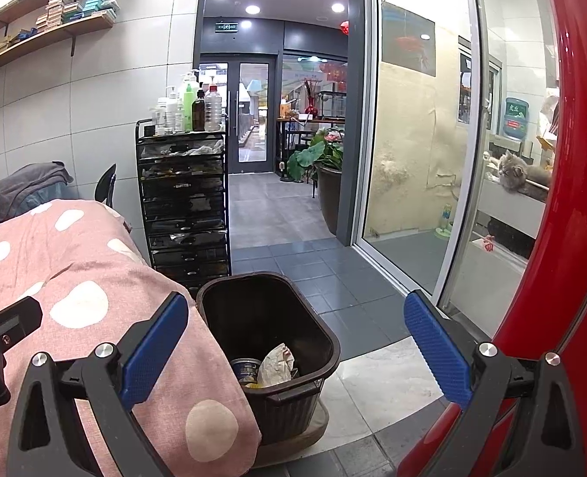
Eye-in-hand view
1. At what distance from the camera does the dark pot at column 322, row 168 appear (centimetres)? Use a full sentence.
Along the camera's viewing axis, the dark pot at column 322, row 168 is 212.0 centimetres out.
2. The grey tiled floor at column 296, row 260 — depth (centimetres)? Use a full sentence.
The grey tiled floor at column 296, row 260 has a depth from the camera of 169.8 centimetres.
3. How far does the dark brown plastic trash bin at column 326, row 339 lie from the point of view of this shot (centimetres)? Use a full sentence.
The dark brown plastic trash bin at column 326, row 339 is at a depth of 44.1 centimetres.
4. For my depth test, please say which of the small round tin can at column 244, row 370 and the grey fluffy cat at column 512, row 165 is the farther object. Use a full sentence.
Of the small round tin can at column 244, row 370 and the grey fluffy cat at column 512, row 165, the more distant from the viewpoint is the grey fluffy cat.
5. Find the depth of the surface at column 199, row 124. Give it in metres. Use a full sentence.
The camera is separated from the surface at column 199, row 124 by 0.913 metres.
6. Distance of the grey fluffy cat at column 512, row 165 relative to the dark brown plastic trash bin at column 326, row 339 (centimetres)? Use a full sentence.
Taking depth into account, the dark brown plastic trash bin at column 326, row 339 and the grey fluffy cat at column 512, row 165 are 89.4 centimetres apart.
